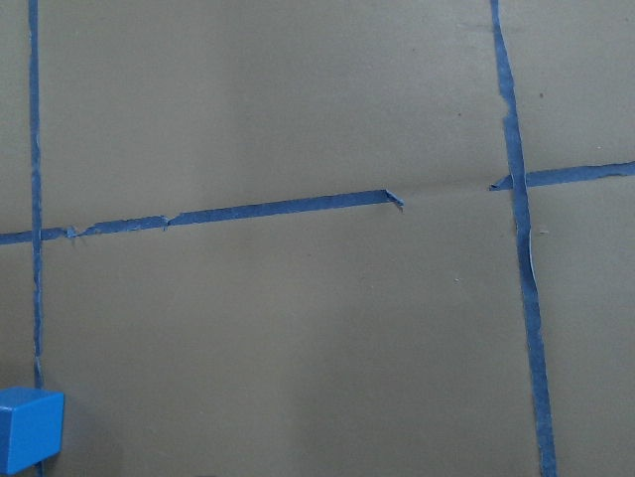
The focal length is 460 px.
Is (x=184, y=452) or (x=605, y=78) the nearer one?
(x=605, y=78)

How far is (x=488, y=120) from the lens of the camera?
0.323m

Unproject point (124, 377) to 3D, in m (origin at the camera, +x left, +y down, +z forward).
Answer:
(0.157, 0.113, 0.372)

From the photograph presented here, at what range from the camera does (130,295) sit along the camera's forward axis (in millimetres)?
376

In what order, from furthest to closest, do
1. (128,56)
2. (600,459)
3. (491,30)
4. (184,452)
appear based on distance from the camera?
1. (128,56)
2. (184,452)
3. (491,30)
4. (600,459)

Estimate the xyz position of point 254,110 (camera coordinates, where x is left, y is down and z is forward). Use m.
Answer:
(0.051, -0.100, 0.365)

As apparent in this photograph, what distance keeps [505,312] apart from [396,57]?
0.655 feet

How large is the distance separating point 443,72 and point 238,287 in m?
0.221

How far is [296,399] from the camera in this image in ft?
1.108

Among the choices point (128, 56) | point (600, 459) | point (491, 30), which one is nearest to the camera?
point (600, 459)

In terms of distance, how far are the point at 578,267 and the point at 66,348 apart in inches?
15.73

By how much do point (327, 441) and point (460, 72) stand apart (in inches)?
11.12

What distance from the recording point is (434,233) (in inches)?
12.79

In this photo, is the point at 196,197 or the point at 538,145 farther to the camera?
the point at 196,197

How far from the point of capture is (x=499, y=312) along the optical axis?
1.020 feet

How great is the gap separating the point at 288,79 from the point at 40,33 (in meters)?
0.248

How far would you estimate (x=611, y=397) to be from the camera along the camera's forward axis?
0.956ft

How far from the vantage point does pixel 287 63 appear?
361mm

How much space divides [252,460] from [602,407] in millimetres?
243

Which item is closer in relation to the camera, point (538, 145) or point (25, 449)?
point (538, 145)

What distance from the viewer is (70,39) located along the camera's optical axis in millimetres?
411

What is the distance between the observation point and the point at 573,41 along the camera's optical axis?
1.032ft

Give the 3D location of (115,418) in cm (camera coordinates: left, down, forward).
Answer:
(16.4, 14.7, 37.0)
